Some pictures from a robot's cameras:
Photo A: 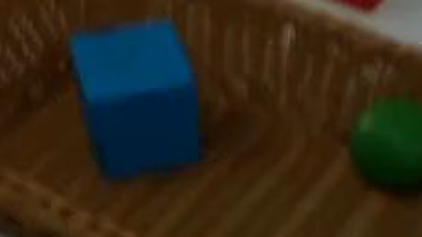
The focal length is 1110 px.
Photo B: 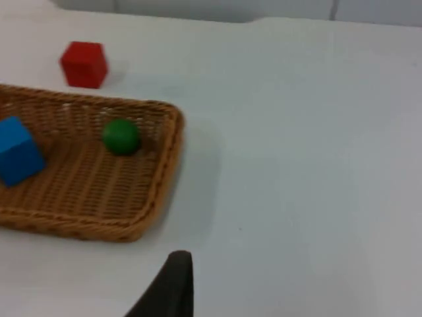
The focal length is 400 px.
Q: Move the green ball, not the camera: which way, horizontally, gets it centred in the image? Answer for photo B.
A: right
